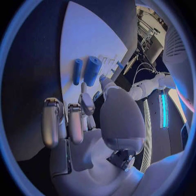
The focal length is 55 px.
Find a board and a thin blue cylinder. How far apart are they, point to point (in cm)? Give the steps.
Board: at (87, 36), depth ≈ 7.6 cm
Thin blue cylinder: at (78, 71), depth ≈ 10.0 cm
Gap across the image ≈ 5.2 cm
Depth gap = 10.0 - 7.6 = 2.4 cm
Straight-line distance = sqrt(gap across the image^2 + depth gap^2) = sqrt(5.2^2 + 2.4^2) = 5.7 cm
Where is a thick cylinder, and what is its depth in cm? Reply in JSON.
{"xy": [92, 71], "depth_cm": 11.5}
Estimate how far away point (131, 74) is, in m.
2.397
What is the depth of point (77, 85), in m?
0.157
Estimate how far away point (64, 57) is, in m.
0.073
